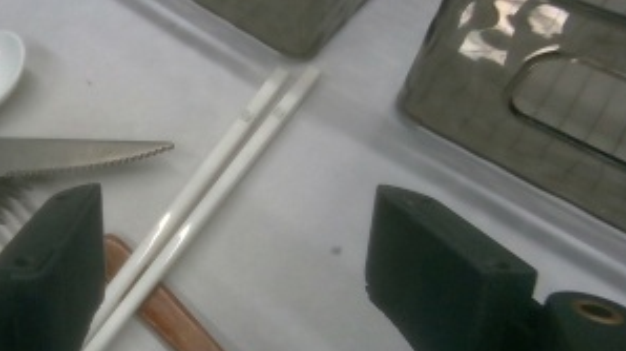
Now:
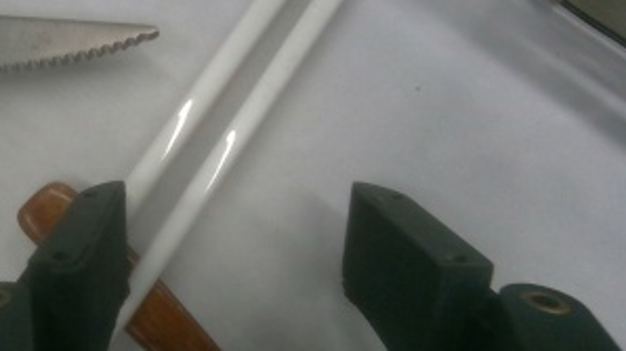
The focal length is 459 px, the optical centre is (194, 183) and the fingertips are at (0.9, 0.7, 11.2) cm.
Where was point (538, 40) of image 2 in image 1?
[411, 146]
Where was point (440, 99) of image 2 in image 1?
[351, 181]
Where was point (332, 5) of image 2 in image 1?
[277, 128]
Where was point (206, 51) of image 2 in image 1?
[202, 157]
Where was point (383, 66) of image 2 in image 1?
[311, 162]
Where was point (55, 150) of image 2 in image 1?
[109, 217]
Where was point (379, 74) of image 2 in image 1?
[309, 167]
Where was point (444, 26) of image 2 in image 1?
[349, 138]
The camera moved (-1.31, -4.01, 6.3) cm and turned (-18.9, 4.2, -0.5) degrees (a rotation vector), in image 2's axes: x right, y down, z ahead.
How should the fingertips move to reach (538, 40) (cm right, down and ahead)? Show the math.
Same point in image 1: (411, 146)
Lens distortion: small
Corrected for the turn = (411, 146) rotated by (18.9, -4.2, 0.5) degrees = (388, -11)
Parallax in x = 388 - 538 = -150 px
Pixels from centre = 388 - 194 = 194 px
Depth = (focal length * move right - pixels from centre * move ahead) / parallax = (459 * (-1.31) - 194 * 6.3) / (-150) = (-601.29 - 1222.2) / (-150) = -1823.49 / (-150) = 12.2 cm
Right of the camera = (x - centre x) * depth / focal length = (538 - 194) * 12.2 / 459 = 9.1 cm
Down from the camera = (y - centre y) * depth / focal length = (40 - 183) * 12.2 / 459 = -3.8 cm
From the fingertips = (right, down, depth) - fingertips = (9.1, -3.8, 12.2) - (0.9, 0.7, 11.2) = (8.2, -4.5, 1.0) cm
Is that point where the fingertips would close? no
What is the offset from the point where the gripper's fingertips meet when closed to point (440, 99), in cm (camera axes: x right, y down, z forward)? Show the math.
Same point in image 1: (351, 181)
Lens distortion: small
Corrected for the turn = (351, 181) rotated by (18.9, -4.2, 0.5) degrees = (322, 27)
Parallax in x = 322 - 440 = -118 px
Pixels from centre = 322 - 194 = 128 px
Depth = (focal length * move right - pixels from centre * move ahead) / parallax = (459 * (-1.31) - 128 * 6.3) / (-118) = (-601.29 - 806.4) / (-118) = -1407.69 / (-118) = 11.9 cm
Right of the camera = (x - centre x) * depth / focal length = (440 - 194) * 11.9 / 459 = 6.4 cm
Down from the camera = (y - centre y) * depth / focal length = (99 - 183) * 11.9 / 459 = -2.2 cm
From the fingertips = (right, down, depth) - fingertips = (6.4, -2.2, 11.9) - (0.9, 0.7, 11.2) = (5.5, -2.9, 0.7) cm
Is that point where the fingertips would close? no
